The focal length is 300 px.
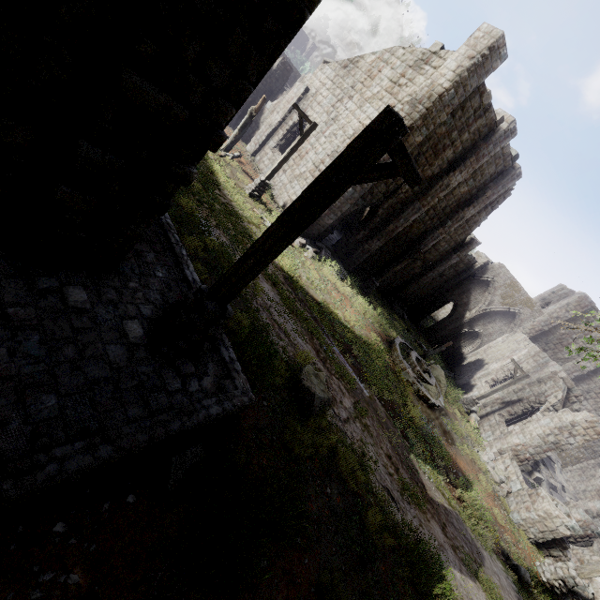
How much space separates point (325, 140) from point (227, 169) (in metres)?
6.42

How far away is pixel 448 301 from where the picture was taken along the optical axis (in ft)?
100.0

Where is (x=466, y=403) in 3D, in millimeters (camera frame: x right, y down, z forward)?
(11674, 7268, 21047)

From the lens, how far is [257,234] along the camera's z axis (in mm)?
12992

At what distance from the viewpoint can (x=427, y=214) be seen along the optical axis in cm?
2042

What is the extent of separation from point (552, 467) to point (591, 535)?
9.13 meters

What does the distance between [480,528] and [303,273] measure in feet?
38.6

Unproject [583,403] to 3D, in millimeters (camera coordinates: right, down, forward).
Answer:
(27074, 9890, 28641)

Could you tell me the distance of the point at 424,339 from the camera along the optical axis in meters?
29.5

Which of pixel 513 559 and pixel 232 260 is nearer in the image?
pixel 232 260

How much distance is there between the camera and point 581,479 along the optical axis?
93.5 ft

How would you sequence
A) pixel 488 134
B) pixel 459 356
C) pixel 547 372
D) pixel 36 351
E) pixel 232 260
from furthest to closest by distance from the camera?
1. pixel 459 356
2. pixel 547 372
3. pixel 488 134
4. pixel 232 260
5. pixel 36 351

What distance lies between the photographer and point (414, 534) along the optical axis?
795cm

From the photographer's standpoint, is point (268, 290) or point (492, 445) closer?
point (268, 290)

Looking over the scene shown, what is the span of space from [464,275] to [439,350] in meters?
12.0

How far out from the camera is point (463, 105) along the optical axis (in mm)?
14719

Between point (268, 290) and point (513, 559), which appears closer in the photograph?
point (268, 290)

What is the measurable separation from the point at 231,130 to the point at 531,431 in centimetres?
2819

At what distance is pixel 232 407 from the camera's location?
209 inches

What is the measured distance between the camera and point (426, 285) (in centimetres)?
2884

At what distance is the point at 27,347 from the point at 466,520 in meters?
13.1

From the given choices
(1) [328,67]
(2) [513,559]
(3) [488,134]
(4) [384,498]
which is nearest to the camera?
(4) [384,498]

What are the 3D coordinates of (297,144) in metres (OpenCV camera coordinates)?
(-0.11, -7.58, 14.66)
